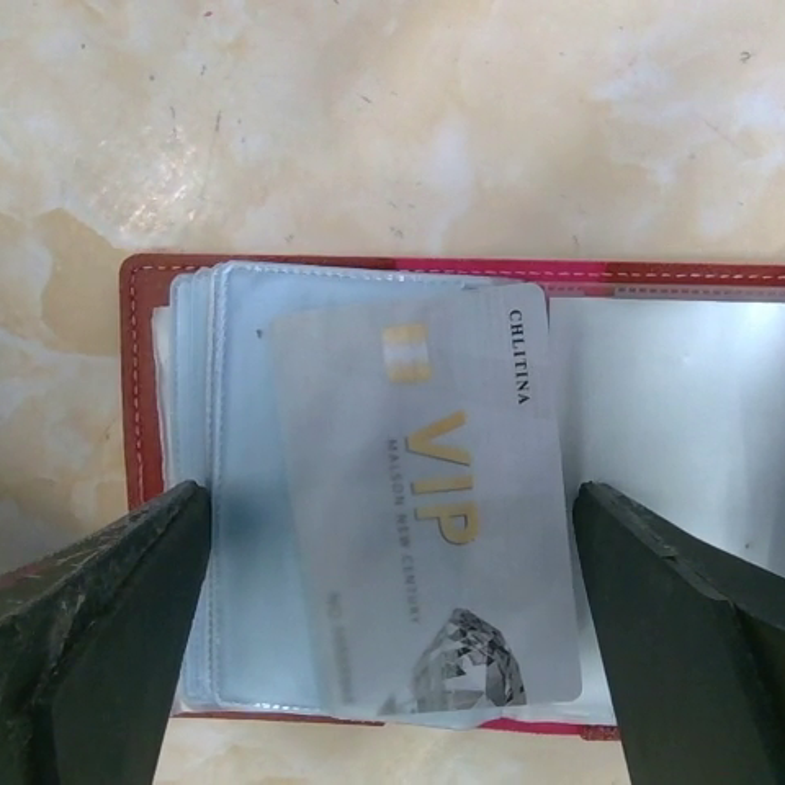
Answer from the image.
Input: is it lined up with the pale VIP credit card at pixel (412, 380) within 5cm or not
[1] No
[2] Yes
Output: 2
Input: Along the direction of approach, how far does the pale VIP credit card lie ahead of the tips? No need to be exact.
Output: 1cm
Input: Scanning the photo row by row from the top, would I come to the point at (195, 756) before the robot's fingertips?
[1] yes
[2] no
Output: 2
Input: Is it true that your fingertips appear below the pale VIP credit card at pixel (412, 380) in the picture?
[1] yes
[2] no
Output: 1
